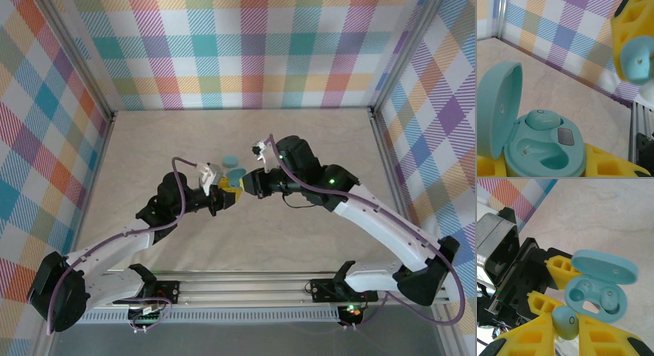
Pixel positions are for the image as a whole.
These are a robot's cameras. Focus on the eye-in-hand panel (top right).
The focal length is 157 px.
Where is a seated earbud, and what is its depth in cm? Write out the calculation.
Location: (543, 119)
Edge pixels: (526, 120), (560, 120)
Size in pixels = 560 - 526 = 34 px
Actual size ≈ 2.1 cm
Distance from the camera = focal length · actual size / size in pixels = 157 · 2.1 / 34 = 9.7 cm
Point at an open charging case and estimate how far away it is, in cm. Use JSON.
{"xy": [547, 159], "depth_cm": 7.8}
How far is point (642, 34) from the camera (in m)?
0.067
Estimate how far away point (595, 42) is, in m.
0.646
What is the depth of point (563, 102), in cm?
52.3
